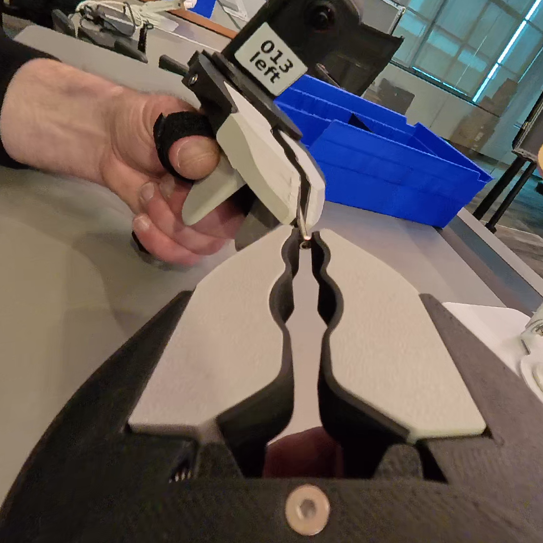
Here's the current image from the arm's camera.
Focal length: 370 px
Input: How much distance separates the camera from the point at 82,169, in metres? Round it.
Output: 0.28 metres from the camera.
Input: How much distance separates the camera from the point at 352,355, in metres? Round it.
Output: 0.08 metres from the camera.
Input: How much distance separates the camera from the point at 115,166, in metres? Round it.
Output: 0.25 metres from the camera.
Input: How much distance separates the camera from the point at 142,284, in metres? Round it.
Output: 0.25 metres from the camera.
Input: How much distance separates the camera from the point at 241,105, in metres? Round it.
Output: 0.17 metres from the camera.
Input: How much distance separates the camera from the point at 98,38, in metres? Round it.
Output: 0.83 metres from the camera.
